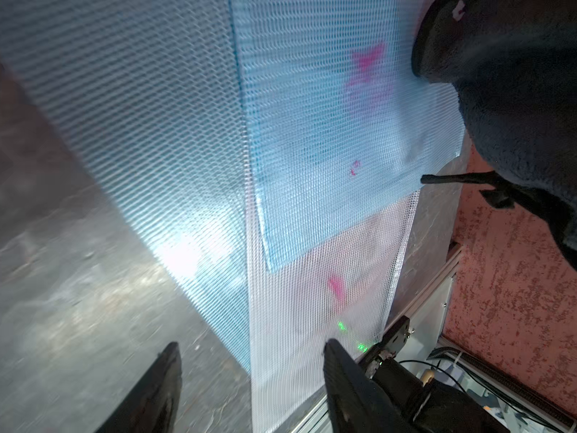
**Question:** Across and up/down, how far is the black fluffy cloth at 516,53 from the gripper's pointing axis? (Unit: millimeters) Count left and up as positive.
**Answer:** -183, 106

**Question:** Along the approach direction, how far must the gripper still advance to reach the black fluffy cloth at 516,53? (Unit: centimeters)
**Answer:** 13.5

